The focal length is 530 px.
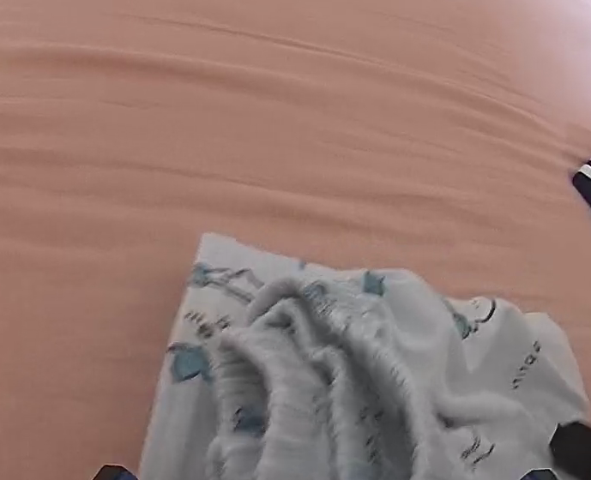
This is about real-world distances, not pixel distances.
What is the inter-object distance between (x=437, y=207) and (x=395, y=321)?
0.390 feet

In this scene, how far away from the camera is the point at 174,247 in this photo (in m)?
0.20

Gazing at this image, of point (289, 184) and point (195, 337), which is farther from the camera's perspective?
point (289, 184)

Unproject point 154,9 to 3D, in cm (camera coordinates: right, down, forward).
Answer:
(-7.6, -12.8, 26.1)

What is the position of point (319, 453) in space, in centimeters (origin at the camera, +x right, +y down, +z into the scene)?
(0.6, 5.4, 12.5)

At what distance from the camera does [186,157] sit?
0.715ft

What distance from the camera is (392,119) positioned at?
27.1cm

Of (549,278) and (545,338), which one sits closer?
(545,338)

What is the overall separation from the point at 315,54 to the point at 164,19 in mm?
84

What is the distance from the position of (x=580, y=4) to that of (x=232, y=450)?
59.6cm

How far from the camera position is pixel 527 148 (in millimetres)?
302

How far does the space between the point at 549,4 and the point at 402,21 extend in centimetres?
23.9

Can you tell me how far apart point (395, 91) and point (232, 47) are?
0.09m

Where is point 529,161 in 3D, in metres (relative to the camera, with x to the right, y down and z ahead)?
(0.141, -0.052, 0.297)

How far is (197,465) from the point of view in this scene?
5.29 inches

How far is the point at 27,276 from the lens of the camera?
0.17 metres

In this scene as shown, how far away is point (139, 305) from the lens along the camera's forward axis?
0.18 m

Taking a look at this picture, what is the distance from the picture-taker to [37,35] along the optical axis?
229 millimetres

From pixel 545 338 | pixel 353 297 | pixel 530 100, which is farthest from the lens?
pixel 530 100

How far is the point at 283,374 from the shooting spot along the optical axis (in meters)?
0.13

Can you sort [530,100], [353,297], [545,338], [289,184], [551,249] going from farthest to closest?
[530,100]
[551,249]
[289,184]
[545,338]
[353,297]

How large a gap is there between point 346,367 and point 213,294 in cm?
4.8

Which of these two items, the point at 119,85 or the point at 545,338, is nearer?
the point at 545,338
